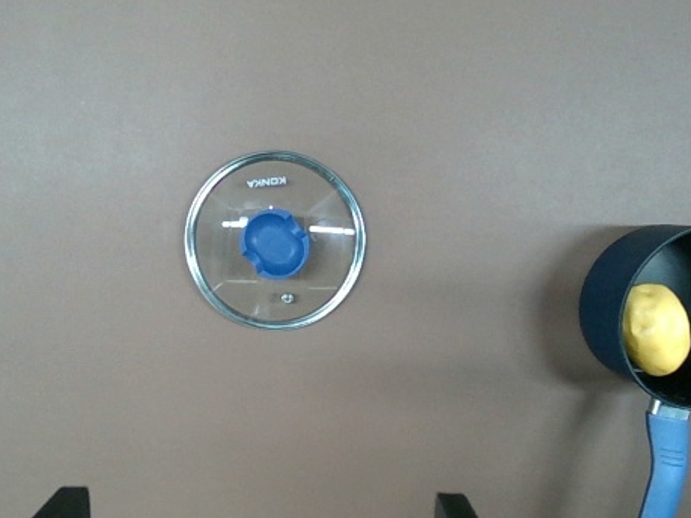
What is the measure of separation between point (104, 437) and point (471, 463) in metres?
0.385

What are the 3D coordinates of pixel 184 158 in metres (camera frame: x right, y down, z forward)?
(-0.154, -0.095, 0.553)

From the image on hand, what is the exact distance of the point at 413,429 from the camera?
60.3cm

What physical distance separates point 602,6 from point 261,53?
32.6cm

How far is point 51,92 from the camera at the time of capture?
0.534m

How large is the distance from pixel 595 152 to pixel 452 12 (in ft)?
0.636

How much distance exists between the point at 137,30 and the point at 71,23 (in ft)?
0.198

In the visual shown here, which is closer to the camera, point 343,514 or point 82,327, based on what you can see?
point 82,327

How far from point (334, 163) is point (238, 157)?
9.2 centimetres

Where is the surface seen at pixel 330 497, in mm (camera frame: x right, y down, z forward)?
(-16, 253, 600)

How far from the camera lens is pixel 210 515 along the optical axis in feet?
1.926

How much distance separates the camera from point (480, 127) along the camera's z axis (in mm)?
584

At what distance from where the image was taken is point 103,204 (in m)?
0.548

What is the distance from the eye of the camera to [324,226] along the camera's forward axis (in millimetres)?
574

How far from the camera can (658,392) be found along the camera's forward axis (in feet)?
1.823

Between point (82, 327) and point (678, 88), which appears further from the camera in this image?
point (678, 88)

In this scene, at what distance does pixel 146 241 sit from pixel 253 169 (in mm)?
125

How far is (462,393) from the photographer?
606mm

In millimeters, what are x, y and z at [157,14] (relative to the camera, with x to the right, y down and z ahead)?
(-173, -224, 540)

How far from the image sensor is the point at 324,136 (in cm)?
56.7

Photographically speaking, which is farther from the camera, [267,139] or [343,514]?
[343,514]
